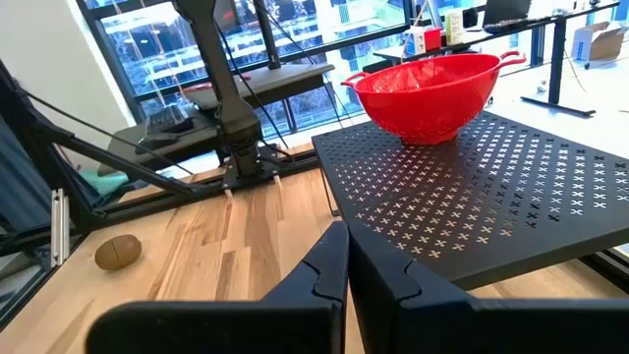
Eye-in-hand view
the spot at pixel (289, 88) distance to camera - 1.07 metres
the spot at pixel (582, 129) distance to camera - 2.30 metres
distance the spot at pixel (582, 129) to the spot at pixel (289, 88) - 2.36 metres
